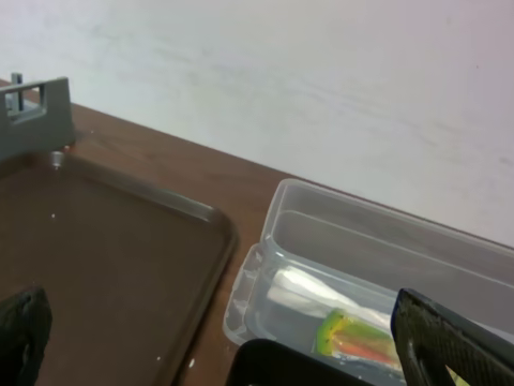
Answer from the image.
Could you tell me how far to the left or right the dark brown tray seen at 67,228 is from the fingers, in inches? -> left: 6.2
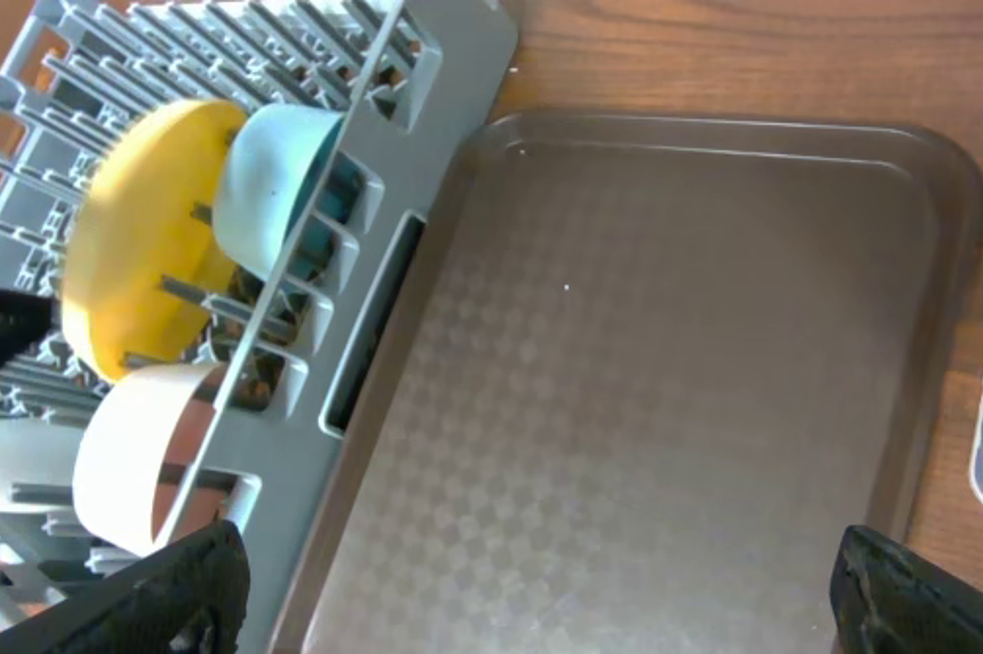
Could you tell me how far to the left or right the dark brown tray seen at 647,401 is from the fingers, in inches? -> right: 2.3
